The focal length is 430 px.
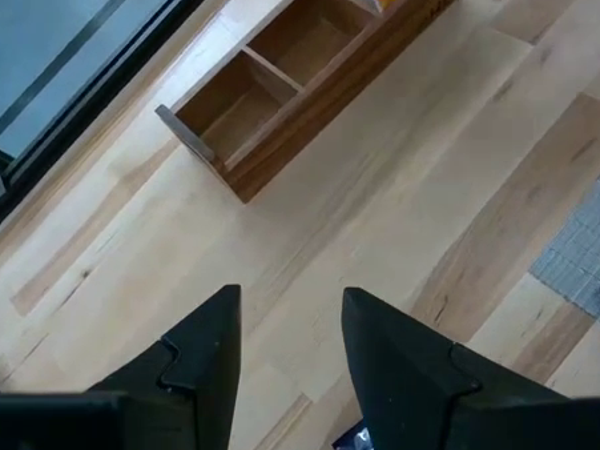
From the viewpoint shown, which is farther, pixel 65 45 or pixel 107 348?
pixel 65 45

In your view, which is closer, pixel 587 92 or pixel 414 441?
pixel 414 441

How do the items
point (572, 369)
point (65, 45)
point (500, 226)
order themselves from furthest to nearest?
point (65, 45), point (500, 226), point (572, 369)

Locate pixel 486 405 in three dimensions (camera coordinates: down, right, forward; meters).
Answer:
(0.023, 0.024, 0.057)

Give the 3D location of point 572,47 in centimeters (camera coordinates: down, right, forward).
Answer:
(-12.6, 19.3, 32.6)

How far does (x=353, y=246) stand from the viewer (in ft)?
1.011

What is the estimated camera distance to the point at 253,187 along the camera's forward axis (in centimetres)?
32.6

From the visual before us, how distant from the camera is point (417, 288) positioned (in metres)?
0.291

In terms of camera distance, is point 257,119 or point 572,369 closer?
point 572,369

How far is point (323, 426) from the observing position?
27.2 cm

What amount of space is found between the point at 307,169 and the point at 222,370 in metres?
0.270

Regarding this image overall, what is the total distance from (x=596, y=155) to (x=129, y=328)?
34.7cm

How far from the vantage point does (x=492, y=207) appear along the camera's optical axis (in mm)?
299

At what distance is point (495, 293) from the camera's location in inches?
11.04

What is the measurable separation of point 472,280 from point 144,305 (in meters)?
0.236

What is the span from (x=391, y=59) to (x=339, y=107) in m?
0.057

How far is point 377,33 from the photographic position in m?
0.324

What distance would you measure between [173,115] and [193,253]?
10.6 cm

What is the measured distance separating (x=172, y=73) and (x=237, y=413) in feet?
0.985

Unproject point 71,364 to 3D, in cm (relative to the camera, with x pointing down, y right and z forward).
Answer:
(10.9, -17.9, 31.9)

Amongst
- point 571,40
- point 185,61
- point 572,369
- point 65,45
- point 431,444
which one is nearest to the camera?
point 431,444

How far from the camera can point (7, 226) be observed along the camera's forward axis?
378 mm

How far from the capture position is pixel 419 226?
30.4cm
